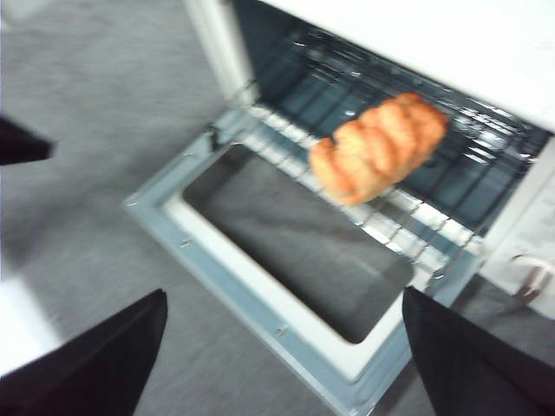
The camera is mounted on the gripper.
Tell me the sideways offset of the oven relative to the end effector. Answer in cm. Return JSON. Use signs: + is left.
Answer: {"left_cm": -2.7}
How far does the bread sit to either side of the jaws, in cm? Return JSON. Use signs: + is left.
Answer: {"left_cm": -6.9}
